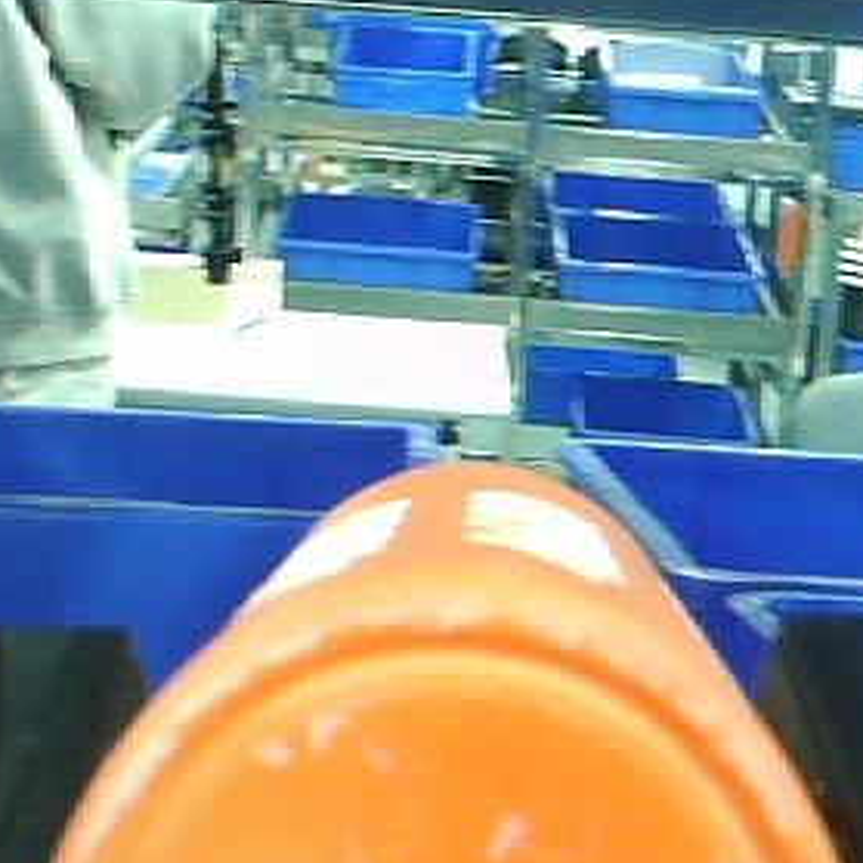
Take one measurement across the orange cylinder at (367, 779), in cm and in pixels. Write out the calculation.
True span ≈ 4.4 cm
Edges: (94, 779), (802, 779)
Span in the image = 802 − 94 = 708 px
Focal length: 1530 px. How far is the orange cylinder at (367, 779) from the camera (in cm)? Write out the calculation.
Depth = focal length × true span / span in the image = 1530 × 4.4 / 708 = 9.5 cm
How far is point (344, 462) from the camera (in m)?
1.01
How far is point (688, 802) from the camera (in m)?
0.09
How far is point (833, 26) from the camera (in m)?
0.99
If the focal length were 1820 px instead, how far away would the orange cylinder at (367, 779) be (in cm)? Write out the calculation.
Depth = focal length × true span / span in the image = 1820 × 4.4 / 708 = 11.3 cm
